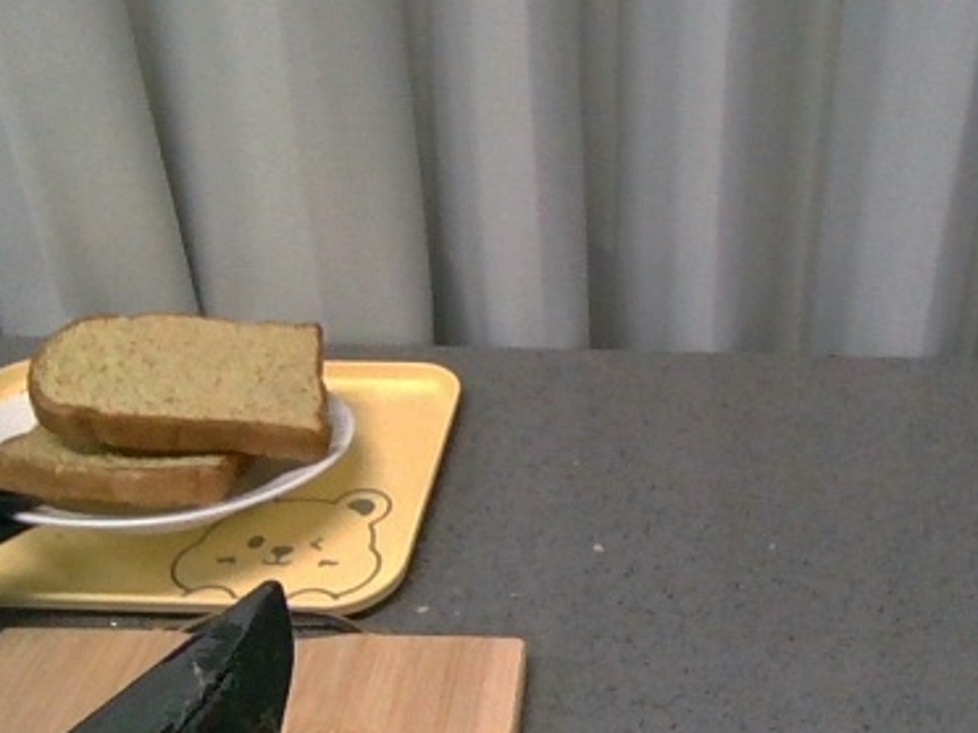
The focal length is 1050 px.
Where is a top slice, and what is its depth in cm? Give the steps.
Position in the image: (124, 382)
Edge pixels: (29, 374), (323, 393)
Size in the image = sqrt((323 - 29)^2 + (393 - 374)^2) = 295 px
Physical size: about 14.5 cm
Distance from the camera = focal length * physical size / size in the image = 1050 * 14.5 / 295 = 51.6 cm
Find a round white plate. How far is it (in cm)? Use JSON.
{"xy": [272, 479], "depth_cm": 53.8}
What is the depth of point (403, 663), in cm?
45.1
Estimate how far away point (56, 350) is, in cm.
53.4
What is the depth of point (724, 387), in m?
0.695
